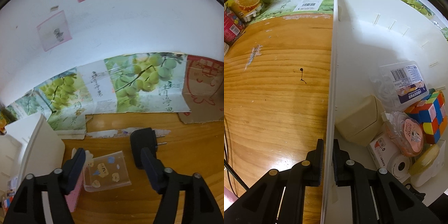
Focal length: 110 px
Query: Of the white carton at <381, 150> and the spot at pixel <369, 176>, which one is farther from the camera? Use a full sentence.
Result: Of the two, the spot at pixel <369, 176> and the white carton at <381, 150>, the farther is the white carton at <381, 150>.
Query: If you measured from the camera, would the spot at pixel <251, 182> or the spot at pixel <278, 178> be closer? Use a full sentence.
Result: Checking the spot at pixel <251, 182> against the spot at pixel <278, 178>, the one with less depth is the spot at pixel <278, 178>.
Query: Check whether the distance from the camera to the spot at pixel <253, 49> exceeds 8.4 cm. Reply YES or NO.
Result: YES.
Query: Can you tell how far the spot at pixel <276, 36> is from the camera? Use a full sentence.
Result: The scene depth at the spot at pixel <276, 36> is 17.1 cm.
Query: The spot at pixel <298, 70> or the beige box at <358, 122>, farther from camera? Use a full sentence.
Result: Between the spot at pixel <298, 70> and the beige box at <358, 122>, the object deeper in the scene is the spot at pixel <298, 70>.
